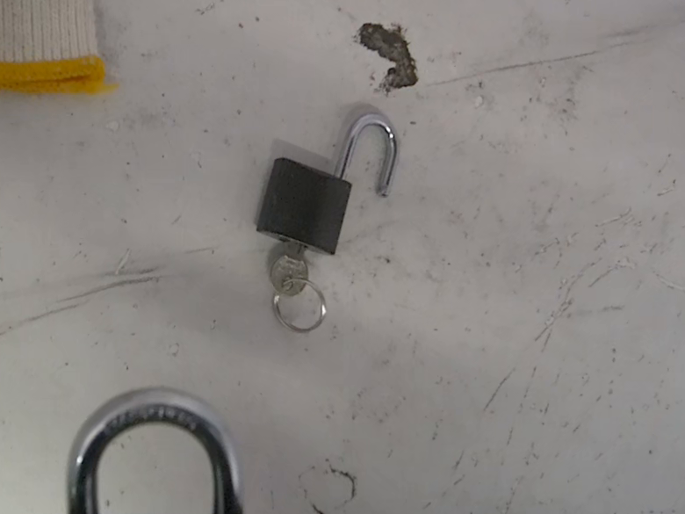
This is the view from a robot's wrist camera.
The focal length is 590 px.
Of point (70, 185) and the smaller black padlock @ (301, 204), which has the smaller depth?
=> Should be point (70, 185).
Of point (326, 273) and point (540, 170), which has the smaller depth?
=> Should be point (326, 273).
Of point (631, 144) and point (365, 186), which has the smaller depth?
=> Should be point (365, 186).
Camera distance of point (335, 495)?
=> Around 25.5 cm.
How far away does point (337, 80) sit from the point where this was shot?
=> About 25.3 cm from the camera.
